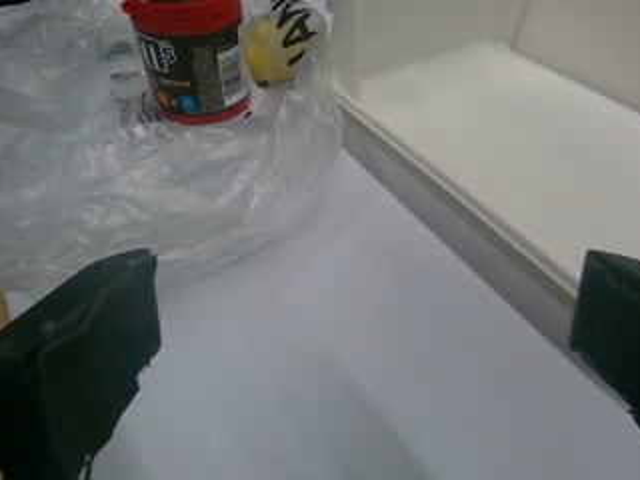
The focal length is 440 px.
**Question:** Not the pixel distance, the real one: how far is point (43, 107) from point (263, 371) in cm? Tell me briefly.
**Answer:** About 16.8 cm, straight-line.

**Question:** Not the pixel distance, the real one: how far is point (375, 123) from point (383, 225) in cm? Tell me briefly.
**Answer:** About 6.0 cm, straight-line.

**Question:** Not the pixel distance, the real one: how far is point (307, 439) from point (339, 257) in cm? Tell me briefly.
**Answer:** About 8.4 cm, straight-line.

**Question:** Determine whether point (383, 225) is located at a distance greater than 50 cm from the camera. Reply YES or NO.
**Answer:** NO

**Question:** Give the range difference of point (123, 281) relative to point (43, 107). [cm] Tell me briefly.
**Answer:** Around -14.4 cm, I think.

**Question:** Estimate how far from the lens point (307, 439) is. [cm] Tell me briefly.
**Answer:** Around 15.3 cm.

